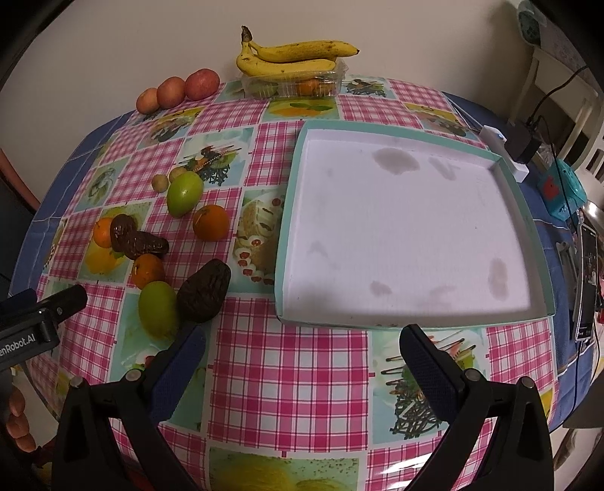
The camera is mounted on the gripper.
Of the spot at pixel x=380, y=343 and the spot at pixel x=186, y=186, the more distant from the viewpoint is the spot at pixel x=186, y=186.
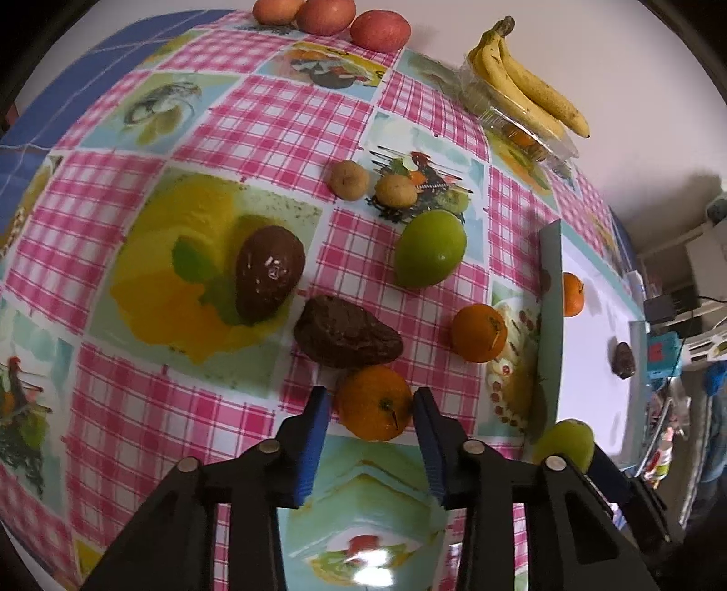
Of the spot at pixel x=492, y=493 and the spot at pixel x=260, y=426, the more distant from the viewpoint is the spot at pixel x=260, y=426.
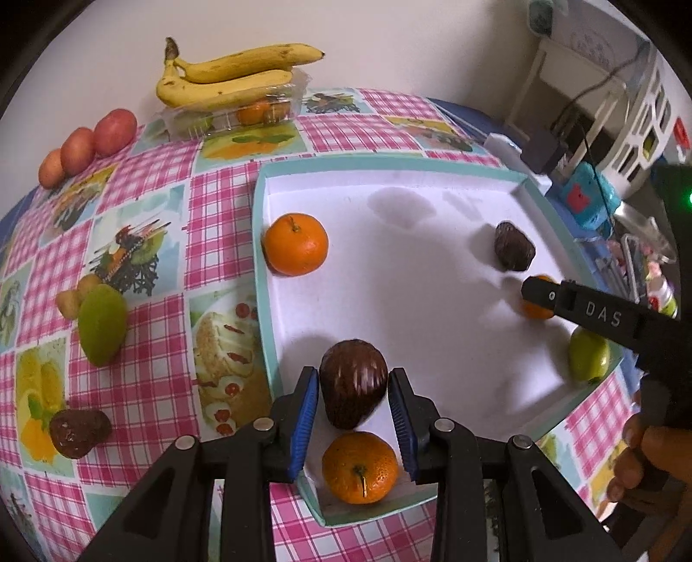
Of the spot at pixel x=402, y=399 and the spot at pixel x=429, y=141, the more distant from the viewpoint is the spot at pixel x=429, y=141.
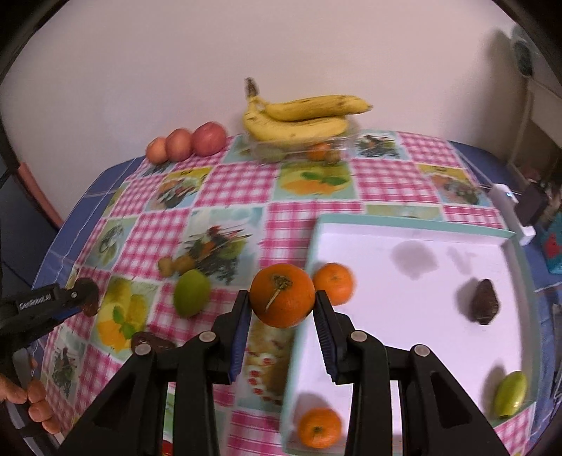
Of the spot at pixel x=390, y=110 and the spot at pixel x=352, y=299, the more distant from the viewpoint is the spot at pixel x=390, y=110.
